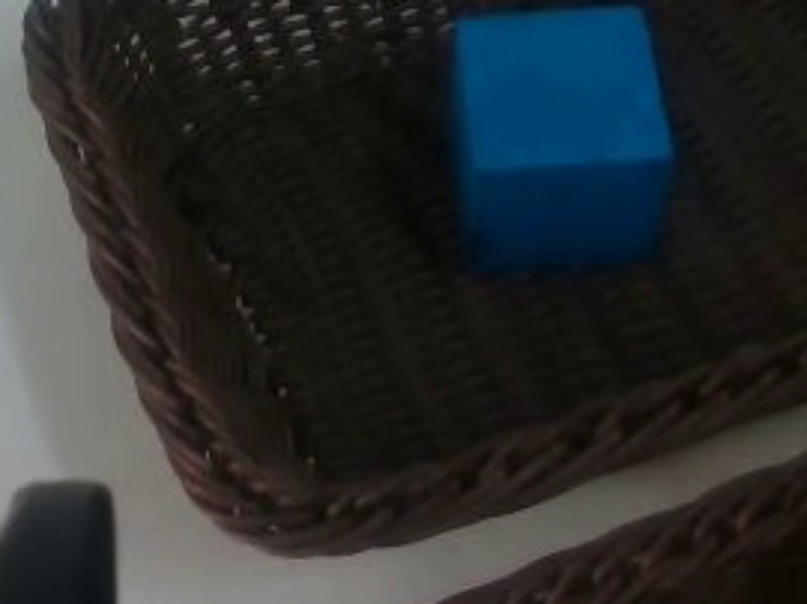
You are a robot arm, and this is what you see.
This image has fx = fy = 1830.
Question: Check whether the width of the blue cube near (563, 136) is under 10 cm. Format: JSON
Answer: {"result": true}

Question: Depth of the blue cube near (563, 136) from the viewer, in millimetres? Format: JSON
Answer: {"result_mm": 463}

